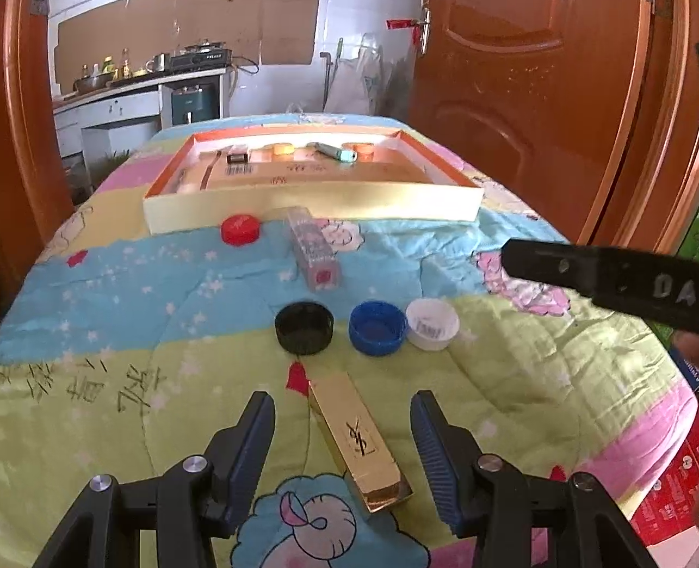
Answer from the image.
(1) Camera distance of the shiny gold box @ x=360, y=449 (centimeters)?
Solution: 11.1 cm
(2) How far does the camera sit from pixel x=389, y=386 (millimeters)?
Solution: 153 mm
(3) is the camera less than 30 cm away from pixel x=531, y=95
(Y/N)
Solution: N
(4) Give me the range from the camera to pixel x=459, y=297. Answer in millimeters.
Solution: 208 mm
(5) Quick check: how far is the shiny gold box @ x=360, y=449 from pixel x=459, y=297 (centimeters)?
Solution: 12.9 cm
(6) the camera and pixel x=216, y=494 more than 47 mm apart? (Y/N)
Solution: Y
